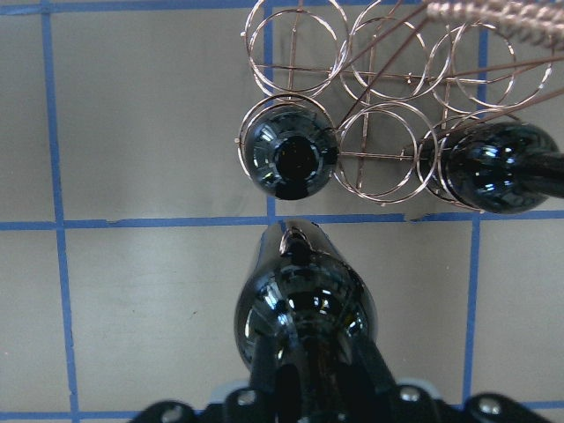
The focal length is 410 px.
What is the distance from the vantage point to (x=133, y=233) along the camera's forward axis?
473 millimetres

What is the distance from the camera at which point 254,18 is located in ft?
1.46

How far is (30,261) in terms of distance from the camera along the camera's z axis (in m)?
0.48

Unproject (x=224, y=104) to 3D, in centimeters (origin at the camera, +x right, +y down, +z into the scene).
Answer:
(-7.0, -11.7, 45.5)

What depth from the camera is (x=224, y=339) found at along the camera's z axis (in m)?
0.49

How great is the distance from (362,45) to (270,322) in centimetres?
36.4

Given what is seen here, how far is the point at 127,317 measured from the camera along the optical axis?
1.594 ft

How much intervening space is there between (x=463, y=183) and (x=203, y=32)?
314 mm

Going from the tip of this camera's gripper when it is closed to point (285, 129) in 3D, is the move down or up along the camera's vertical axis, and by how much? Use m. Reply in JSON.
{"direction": "up", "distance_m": 0.117}

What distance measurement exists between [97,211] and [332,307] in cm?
37.7

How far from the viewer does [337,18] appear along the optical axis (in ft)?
1.46

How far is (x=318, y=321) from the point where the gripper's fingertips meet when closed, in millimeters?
16

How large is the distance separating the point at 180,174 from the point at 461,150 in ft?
0.97

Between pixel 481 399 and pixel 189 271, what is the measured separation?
16.09 inches

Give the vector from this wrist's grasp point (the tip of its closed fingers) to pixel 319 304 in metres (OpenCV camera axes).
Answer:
(0.003, -0.018, 0.021)

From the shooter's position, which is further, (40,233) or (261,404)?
(40,233)

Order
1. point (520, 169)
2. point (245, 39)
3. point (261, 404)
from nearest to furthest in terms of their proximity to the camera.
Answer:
1. point (261, 404)
2. point (520, 169)
3. point (245, 39)

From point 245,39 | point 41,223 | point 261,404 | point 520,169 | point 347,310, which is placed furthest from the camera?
point 41,223

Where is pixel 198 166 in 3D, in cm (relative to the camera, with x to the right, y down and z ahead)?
(-10.1, -4.8, 46.4)

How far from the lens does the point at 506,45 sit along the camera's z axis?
0.45 metres

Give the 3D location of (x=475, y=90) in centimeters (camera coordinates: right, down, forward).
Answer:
(21.0, -13.2, 45.3)

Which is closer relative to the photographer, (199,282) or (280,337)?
(280,337)

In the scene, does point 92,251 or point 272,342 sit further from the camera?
point 92,251

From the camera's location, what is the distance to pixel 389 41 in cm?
44.6

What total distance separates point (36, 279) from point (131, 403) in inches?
7.43

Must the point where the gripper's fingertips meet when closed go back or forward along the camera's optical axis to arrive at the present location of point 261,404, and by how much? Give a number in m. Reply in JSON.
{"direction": "back", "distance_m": 0.050}

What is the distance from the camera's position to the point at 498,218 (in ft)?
1.55
